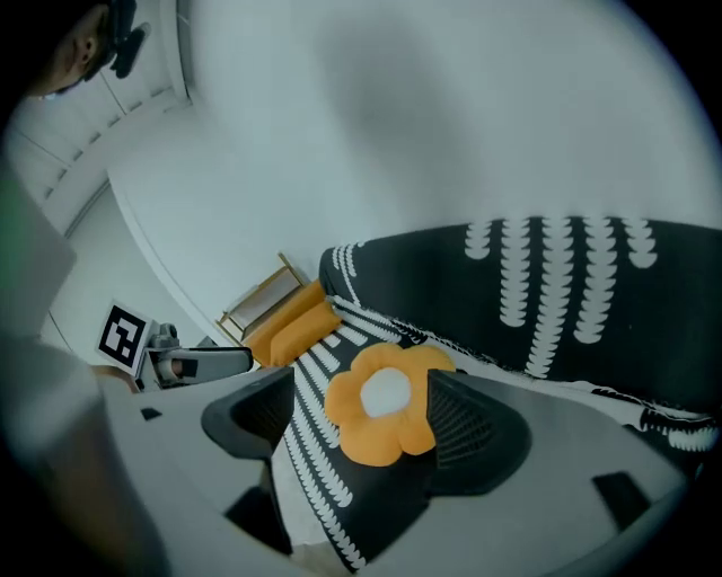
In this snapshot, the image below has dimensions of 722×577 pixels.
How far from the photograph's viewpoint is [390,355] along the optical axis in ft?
1.410

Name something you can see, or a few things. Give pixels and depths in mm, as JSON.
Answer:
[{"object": "flower pillow", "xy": [384, 401], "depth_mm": 345}]

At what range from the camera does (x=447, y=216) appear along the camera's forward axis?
0.342m

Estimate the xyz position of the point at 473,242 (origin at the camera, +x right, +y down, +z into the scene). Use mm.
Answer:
(233, -87, 295)

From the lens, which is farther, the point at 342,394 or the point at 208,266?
the point at 208,266

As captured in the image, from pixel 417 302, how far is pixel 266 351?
2.883ft

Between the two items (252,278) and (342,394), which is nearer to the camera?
(342,394)

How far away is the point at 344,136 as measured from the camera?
37.8cm

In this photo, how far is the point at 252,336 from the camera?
89.1cm

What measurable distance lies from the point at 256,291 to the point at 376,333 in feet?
3.447

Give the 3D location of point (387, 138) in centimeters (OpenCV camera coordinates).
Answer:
(7.1, -33.6, 30.9)

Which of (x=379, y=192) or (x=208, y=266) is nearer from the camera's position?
(x=379, y=192)

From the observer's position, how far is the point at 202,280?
1.238 meters

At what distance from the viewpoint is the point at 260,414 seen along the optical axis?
0.179ft

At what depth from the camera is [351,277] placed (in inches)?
29.23

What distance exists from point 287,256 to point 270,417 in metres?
1.534

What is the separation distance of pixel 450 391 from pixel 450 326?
0.397m

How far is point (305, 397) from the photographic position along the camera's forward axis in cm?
51.7
